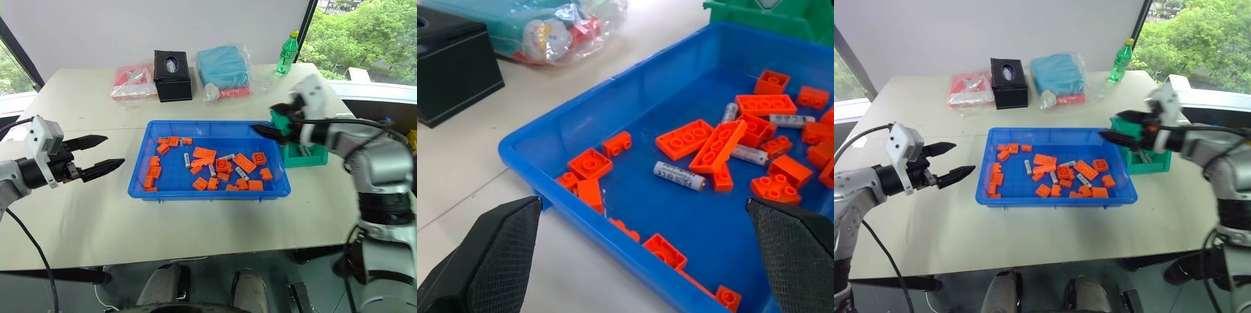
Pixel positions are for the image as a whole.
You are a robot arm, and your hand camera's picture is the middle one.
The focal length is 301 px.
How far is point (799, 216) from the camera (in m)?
0.075
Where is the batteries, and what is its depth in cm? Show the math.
Pixel: (679, 174)
Endpoints: (654, 166), (704, 185)
Size in the image = sqrt((704 - 654)**2 + (185 - 166)**2) = 53 px
Physical size ~ 4.5 cm
Depth = focal length * physical size / size in the image = 301 * 4.5 / 53 = 25.6 cm
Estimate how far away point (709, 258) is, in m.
0.211
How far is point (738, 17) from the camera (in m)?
0.372
